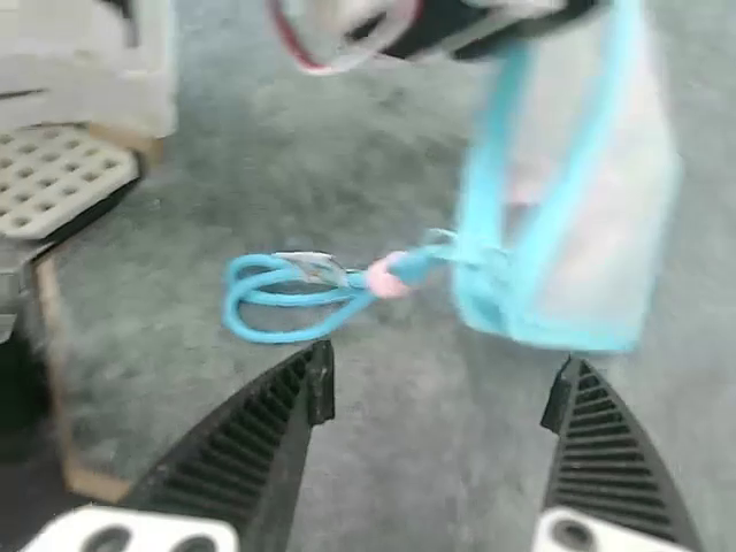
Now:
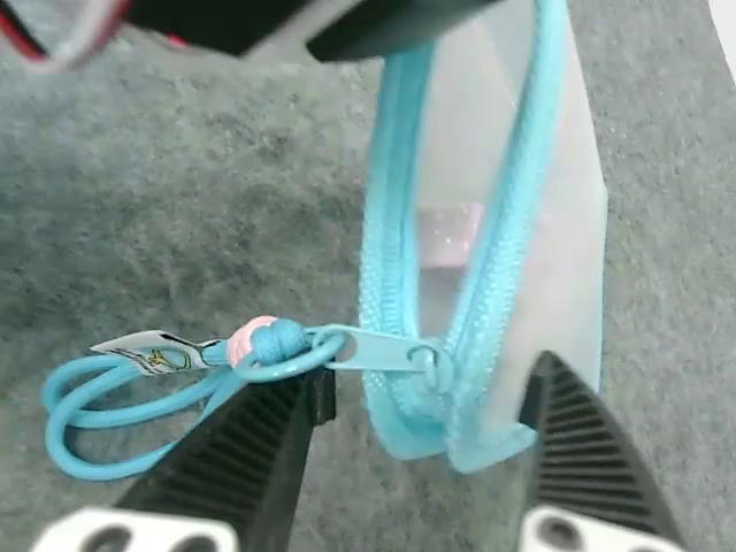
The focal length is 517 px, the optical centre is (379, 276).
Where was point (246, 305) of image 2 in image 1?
[360, 225]
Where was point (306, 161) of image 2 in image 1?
[414, 112]
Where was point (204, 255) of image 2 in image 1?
[330, 182]
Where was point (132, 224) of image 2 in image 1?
[282, 154]
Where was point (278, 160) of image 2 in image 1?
[392, 110]
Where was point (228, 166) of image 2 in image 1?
[353, 112]
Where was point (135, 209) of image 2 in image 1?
[284, 142]
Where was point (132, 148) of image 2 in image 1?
[285, 94]
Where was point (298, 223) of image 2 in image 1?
[403, 163]
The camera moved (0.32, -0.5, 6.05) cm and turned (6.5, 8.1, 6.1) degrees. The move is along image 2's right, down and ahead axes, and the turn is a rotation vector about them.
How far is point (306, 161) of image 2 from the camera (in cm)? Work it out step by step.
Same point in image 1: (414, 112)
Lens distortion: small
Without the rotation = (414, 112) rotated by (-6.5, -8.1, -6.1) degrees = (327, 175)
Parallax in x = 327 - 306 = 21 px
Pixels from centre = 327 - 379 = -52 px
Depth = (focal length * move right - pixels from centre * move ahead) / parallax = (517 * 0.32 - (-52) * 6.05) / 21 = (165.44 - (-314.6)) / 21 = 480.04 / 21 = 22.9 cm
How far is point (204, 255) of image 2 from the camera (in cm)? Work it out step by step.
Same point in image 1: (330, 182)
Lens distortion: small
Without the rotation = (330, 182) rotated by (-6.5, -8.1, -6.1) degrees = (249, 250)
Parallax in x = 249 - 204 = 45 px
Pixels from centre = 249 - 379 = -130 px
Depth = (focal length * move right - pixels from centre * move ahead) / parallax = (517 * 0.32 - (-130) * 6.05) / 45 = (165.44 - (-786.5)) / 45 = 951.94 / 45 = 21.2 cm
